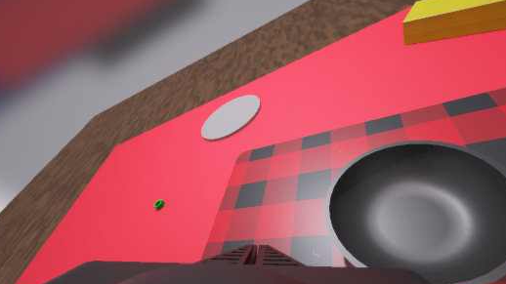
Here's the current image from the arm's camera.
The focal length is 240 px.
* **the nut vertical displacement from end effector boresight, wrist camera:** 0.006m up
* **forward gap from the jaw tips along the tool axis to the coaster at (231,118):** 0.189m
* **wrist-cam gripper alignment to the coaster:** 0.051m left, 0.109m up
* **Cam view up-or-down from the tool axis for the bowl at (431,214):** up
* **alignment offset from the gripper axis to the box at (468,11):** 0.183m right, 0.187m up
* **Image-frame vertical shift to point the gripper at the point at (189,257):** down
